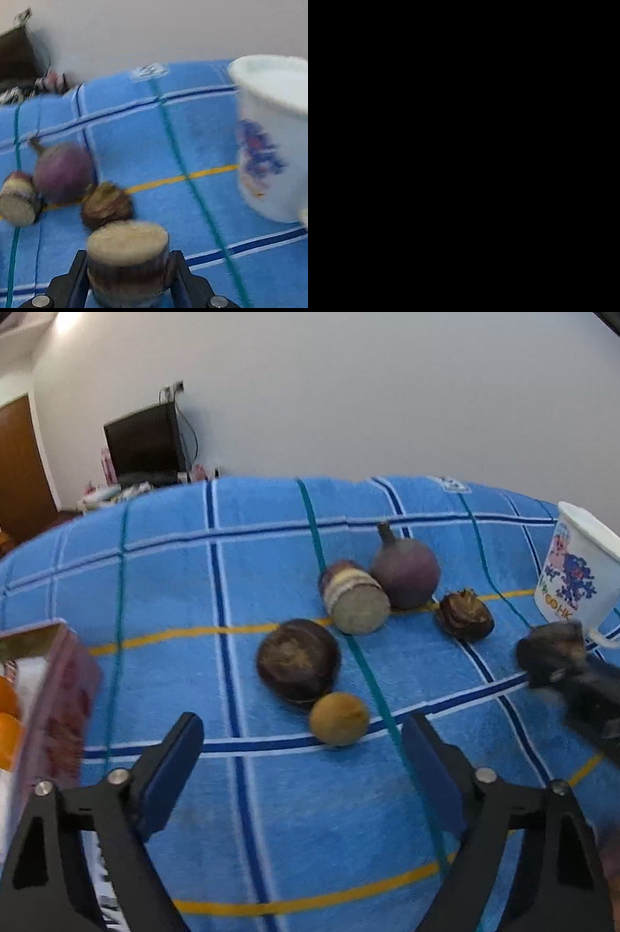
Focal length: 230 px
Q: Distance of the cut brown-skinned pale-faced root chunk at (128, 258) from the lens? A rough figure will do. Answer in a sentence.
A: The cut brown-skinned pale-faced root chunk at (128, 258) has a depth from the camera of 0.08 m.
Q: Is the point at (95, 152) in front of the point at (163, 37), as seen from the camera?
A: yes
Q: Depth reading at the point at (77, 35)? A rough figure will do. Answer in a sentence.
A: Relative to the camera, the point at (77, 35) sits at a depth of 1.29 m.
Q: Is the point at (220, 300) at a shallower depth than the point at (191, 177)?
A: yes
